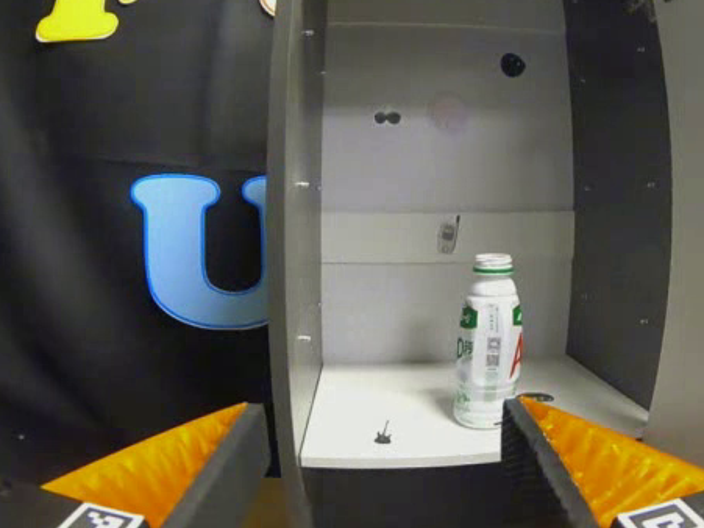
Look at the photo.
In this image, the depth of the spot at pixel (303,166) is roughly 0.451 metres.
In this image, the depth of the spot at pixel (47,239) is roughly 0.779 metres.
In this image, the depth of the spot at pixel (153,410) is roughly 0.850 metres.
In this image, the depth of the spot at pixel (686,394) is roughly 0.364 metres.
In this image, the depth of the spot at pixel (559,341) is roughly 0.677 metres.
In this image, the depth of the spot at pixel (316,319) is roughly 0.584 metres.
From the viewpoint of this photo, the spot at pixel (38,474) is 0.863 metres away.
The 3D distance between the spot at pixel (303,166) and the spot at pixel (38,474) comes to 1.016 metres.
